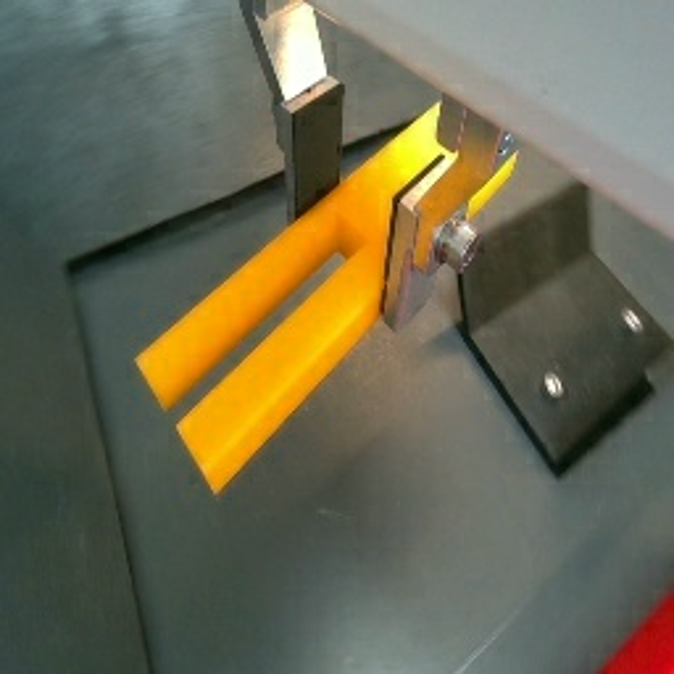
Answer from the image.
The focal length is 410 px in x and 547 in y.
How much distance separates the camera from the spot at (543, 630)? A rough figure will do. roughly 19 centimetres
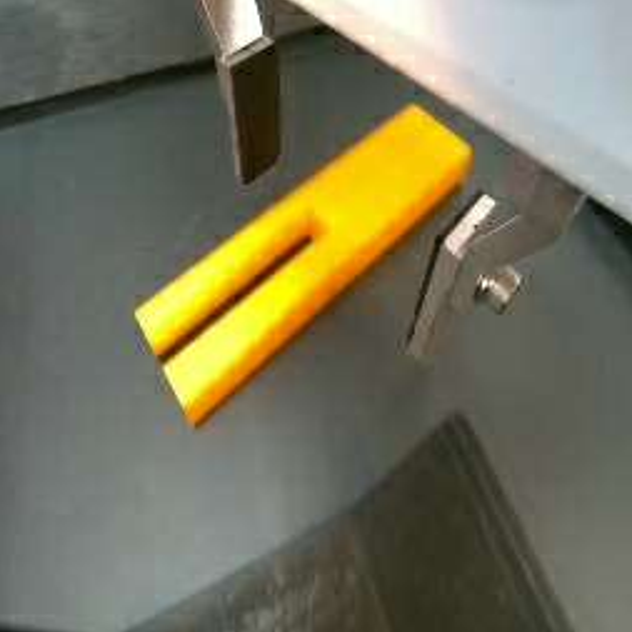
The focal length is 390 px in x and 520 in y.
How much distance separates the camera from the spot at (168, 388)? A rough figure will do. roughly 14 centimetres
